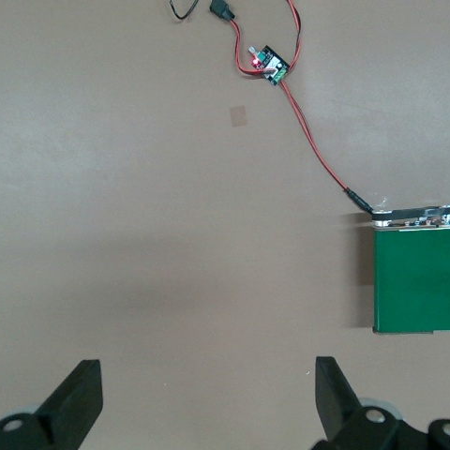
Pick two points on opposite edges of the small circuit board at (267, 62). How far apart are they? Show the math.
Actual size ≈ 6.5 cm
Endpoints: (252, 47), (282, 77)
Size in the image = √((282 − 252)² + (77 − 47)²) = 42 px
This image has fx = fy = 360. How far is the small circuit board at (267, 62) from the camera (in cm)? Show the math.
Depth = focal length × actual size / size in the image = 360 × 6.5 / 42 = 55.7 cm
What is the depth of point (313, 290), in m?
0.591
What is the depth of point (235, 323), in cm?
60.9
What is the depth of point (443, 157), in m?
0.543
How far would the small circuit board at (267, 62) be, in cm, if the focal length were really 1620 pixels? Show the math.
Depth = focal length × actual size / size in the image = 1620 × 6.5 / 42 = 250.7 cm
